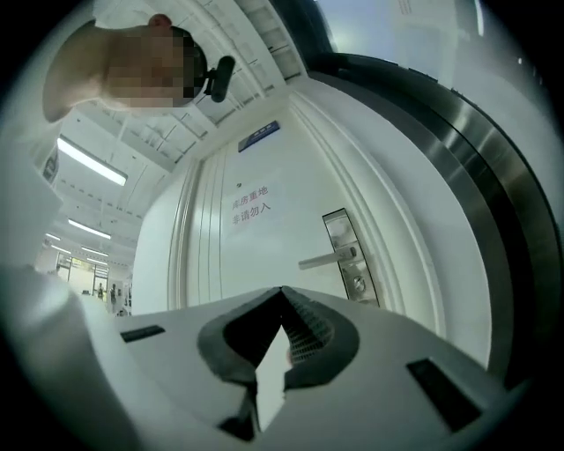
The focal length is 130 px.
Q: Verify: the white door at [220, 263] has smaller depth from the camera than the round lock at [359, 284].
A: No.
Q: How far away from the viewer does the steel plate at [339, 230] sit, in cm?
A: Somewhere near 35.6 cm.
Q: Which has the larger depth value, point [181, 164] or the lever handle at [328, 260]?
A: I'd go with point [181, 164].
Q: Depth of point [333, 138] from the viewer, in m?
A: I'd say 0.438 m.
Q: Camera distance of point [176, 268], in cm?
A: About 62.2 cm.
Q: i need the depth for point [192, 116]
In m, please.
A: It's 1.076 m away.
